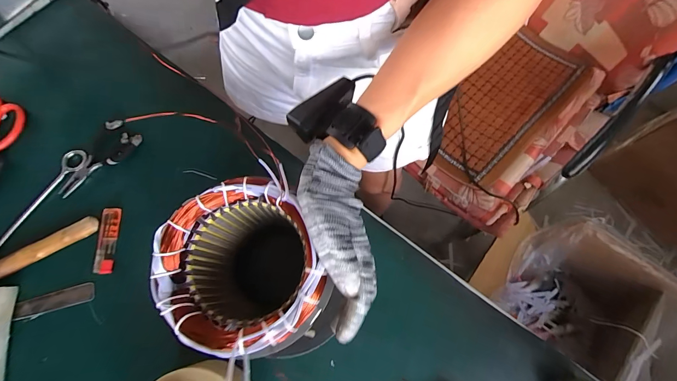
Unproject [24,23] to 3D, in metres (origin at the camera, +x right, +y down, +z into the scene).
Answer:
(-0.501, -0.266, 0.502)

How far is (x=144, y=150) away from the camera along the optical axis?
0.464m

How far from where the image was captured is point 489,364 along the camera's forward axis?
387mm

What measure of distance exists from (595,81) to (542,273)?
50.1 centimetres

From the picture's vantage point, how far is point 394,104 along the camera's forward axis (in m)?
0.256

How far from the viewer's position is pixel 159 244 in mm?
255

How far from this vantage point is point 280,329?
24.0 centimetres

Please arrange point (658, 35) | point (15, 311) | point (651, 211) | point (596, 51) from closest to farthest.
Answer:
point (15, 311), point (658, 35), point (596, 51), point (651, 211)

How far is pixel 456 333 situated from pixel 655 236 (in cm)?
126.3

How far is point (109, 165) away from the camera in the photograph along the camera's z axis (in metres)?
0.447

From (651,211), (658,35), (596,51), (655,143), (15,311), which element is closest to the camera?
(15,311)

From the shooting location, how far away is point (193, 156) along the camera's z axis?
512 mm

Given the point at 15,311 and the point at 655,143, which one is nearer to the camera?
the point at 15,311

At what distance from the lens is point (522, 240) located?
821mm

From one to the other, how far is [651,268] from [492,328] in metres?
0.588

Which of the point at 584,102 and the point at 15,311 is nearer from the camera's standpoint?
the point at 15,311

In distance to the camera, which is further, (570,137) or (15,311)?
(570,137)

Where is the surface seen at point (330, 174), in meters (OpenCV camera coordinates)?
(-0.006, -0.013, 0.257)

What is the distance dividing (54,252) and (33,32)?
364 millimetres

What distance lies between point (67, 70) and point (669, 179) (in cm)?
158.4

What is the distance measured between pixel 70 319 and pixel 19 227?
0.140 meters

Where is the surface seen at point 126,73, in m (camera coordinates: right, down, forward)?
(-0.358, -0.198, 0.531)

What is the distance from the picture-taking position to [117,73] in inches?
20.74
